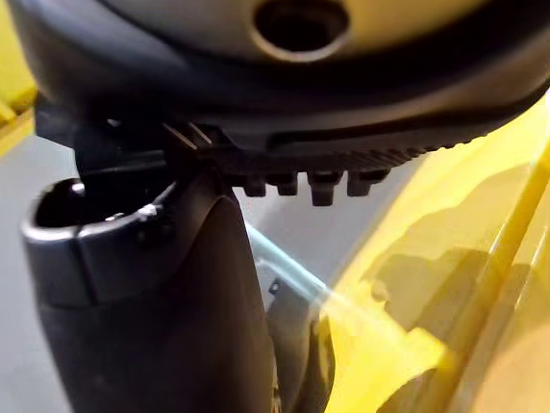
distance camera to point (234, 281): 0.06 m.
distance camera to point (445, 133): 0.07 m.
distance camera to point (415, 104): 0.06 m.
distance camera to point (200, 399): 0.06 m.
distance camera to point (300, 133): 0.06 m.
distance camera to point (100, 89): 0.05 m.
